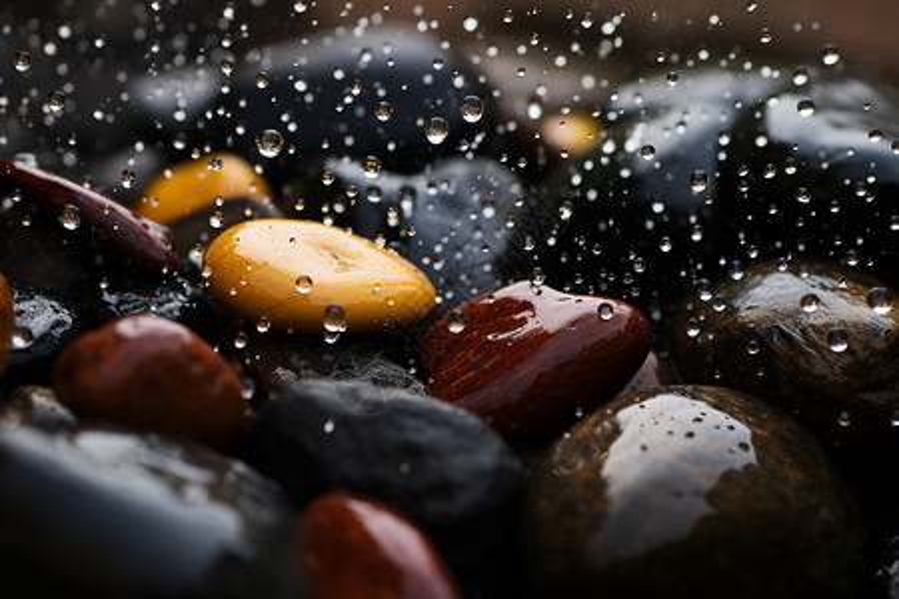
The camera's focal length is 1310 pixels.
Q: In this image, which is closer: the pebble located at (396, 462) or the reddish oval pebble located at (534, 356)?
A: The pebble
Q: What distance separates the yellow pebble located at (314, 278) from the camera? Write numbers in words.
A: Two hundred twenty-seven millimetres
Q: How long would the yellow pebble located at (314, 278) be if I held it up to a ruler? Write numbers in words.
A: Forty-one millimetres
